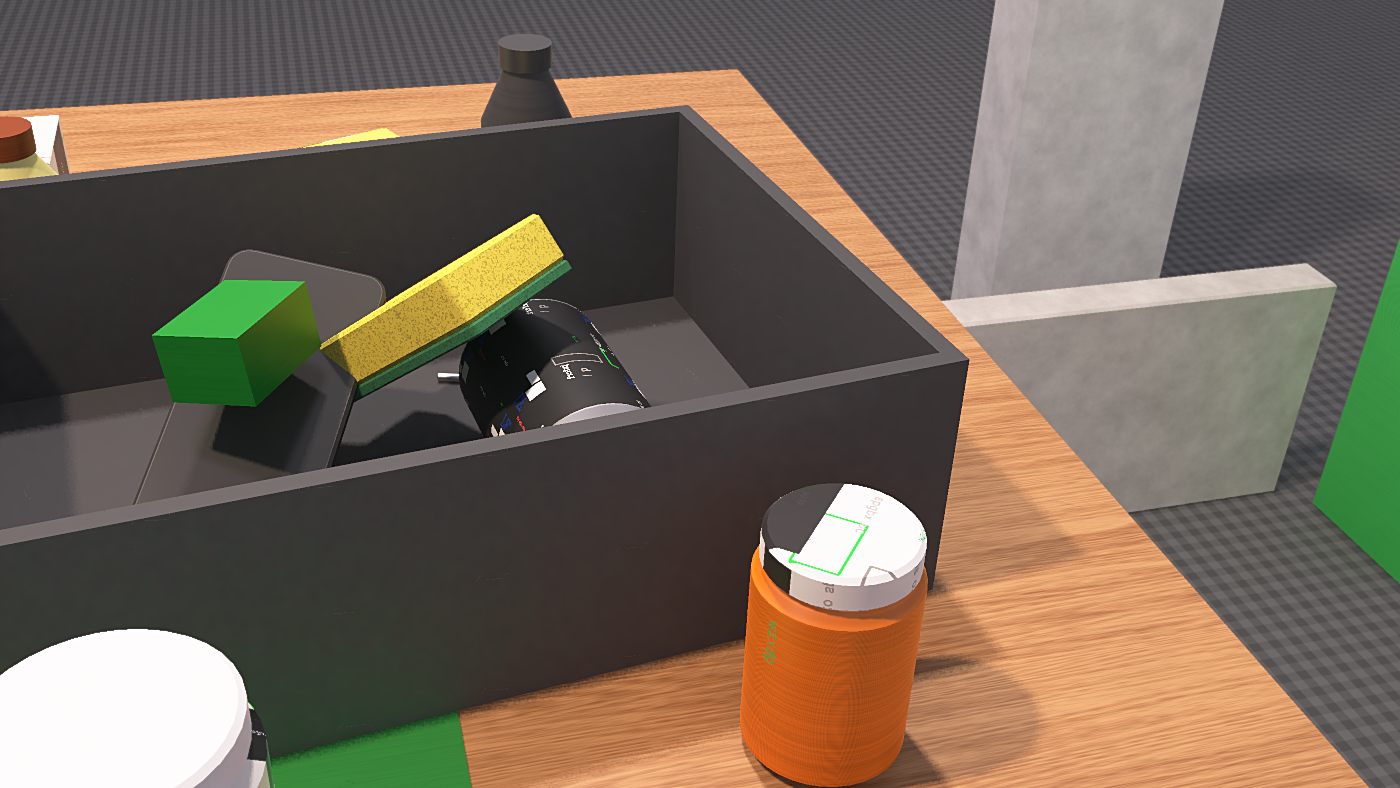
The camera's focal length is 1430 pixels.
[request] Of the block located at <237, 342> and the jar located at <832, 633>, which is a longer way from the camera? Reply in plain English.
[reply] The more distant is the block.
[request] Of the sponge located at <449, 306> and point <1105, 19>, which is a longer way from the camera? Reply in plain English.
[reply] The more distant is point <1105, 19>.
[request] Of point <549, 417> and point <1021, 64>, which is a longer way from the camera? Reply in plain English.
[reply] The more distant is point <1021, 64>.
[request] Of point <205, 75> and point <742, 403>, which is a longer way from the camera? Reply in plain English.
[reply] The more distant is point <205, 75>.
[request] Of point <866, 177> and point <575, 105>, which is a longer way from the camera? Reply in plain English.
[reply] The more distant is point <866, 177>.
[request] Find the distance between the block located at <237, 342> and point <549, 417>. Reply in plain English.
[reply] I'd say 13.3cm.
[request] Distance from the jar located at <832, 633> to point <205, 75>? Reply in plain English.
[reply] About 353.3cm.
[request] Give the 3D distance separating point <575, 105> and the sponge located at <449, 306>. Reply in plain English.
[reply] roughly 56.6cm
